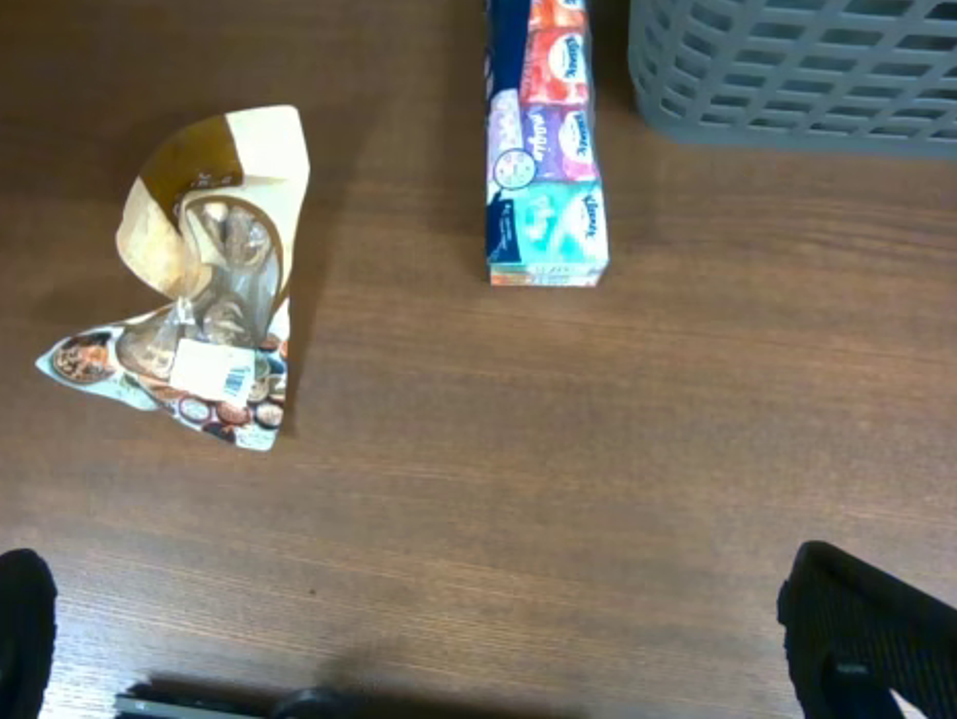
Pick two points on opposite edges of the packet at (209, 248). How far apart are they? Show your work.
Actual span ≈ 19.8 cm
Edge pixels: (153, 409), (259, 109)
Span in the image = √((259 - 153)² + (409 - 109)²) = 318 px
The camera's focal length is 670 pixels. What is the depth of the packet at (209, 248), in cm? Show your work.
Depth = focal length × actual span / span in the image = 670 × 19.8 / 318 = 41.7 cm
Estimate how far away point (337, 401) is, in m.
0.442
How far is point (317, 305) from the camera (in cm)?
45.8
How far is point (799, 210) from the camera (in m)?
0.453
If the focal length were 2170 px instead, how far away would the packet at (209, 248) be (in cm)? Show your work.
Depth = focal length × actual span / span in the image = 2170 × 19.8 / 318 = 135.1 cm
